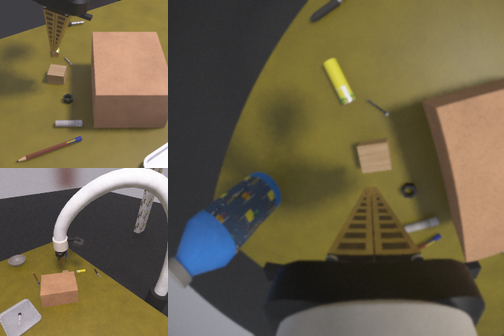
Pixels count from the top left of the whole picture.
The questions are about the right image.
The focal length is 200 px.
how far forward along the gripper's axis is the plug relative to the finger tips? 0.072 m.
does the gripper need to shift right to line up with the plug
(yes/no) No.
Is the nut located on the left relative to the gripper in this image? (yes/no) No.
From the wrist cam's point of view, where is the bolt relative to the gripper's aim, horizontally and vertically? Right: 0.009 m and up: 0.062 m.
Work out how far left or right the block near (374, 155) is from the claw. Right: 0.005 m.
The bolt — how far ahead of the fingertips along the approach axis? 0.074 m.
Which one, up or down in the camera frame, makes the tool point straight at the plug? Up.
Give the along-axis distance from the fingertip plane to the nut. 0.072 m.
